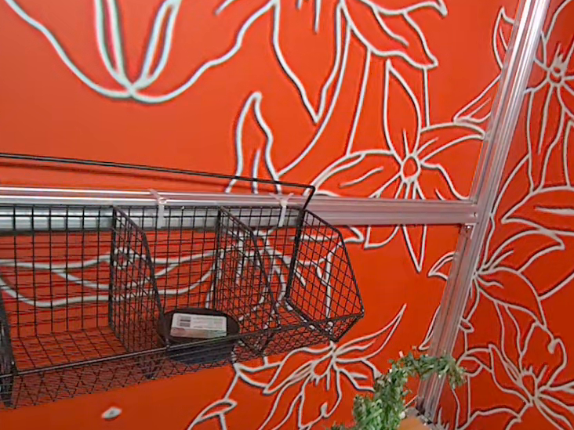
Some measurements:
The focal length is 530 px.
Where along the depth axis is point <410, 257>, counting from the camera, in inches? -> 34.9 inches
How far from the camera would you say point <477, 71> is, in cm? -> 83.2 centimeters
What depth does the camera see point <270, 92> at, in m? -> 0.671 meters
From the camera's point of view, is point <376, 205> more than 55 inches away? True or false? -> false
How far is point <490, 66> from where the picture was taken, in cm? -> 84.2 centimeters
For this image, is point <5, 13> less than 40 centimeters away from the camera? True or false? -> false
